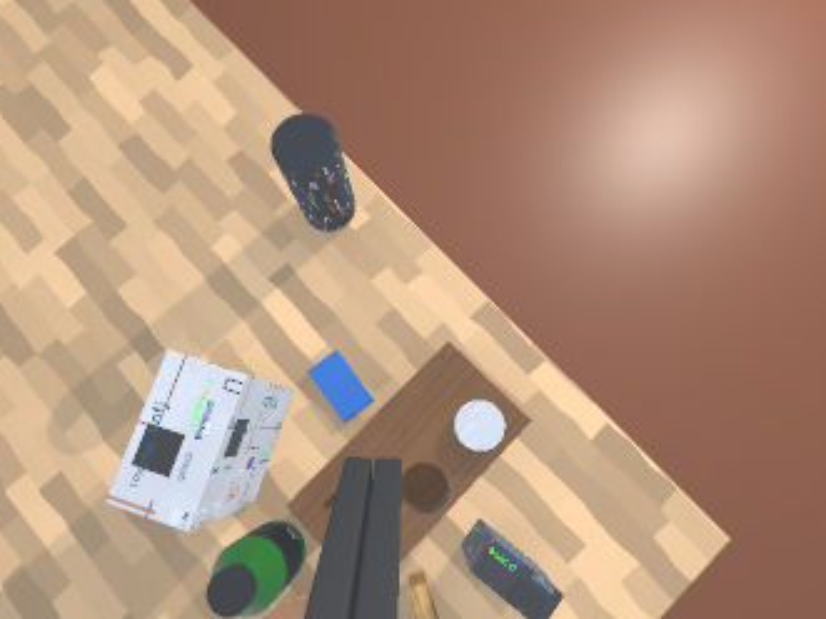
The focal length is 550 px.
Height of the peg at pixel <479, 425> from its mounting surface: 1.1 cm
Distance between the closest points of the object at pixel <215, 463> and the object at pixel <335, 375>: 2.0 cm
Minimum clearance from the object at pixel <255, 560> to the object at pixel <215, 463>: 2.0 cm
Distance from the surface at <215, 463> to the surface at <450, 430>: 17.2 cm
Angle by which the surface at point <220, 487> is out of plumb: 0 degrees
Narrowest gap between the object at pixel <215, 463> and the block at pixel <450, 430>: 4.2 cm
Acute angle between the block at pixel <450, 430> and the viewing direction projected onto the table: 47 degrees
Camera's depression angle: 78 degrees
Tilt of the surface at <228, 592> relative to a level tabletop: 0 degrees
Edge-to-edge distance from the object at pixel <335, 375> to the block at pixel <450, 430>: 1.5 cm
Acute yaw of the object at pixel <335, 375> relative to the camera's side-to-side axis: 52 degrees
